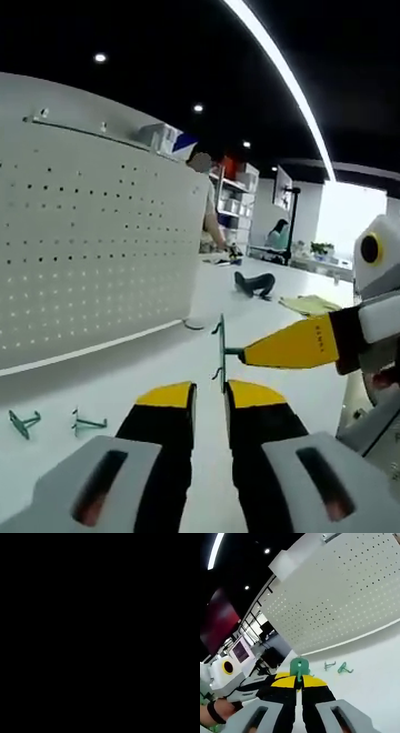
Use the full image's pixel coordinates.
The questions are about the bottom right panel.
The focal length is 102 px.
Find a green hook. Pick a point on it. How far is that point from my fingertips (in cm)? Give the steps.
Where the fingertips would meet: pixel (307, 669), depth: about 12.8 cm
Green hook: pixel (299, 666), depth: about 12.8 cm
Forward = object depth - fingertip depth = 12.8 - 12.8 = 0.0 cm
Right of the fingertips: about -1.1 cm
Down from the fingertips: about -0.5 cm
Total distance = sqrt(forward^2 + right^2 + down^2) = sqrt(0.0^2 + (-1.1)^2 + (-0.5)^2) = 1.2 cm
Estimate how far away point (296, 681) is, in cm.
9.7
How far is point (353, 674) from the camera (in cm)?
25.4
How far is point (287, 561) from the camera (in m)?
2.340
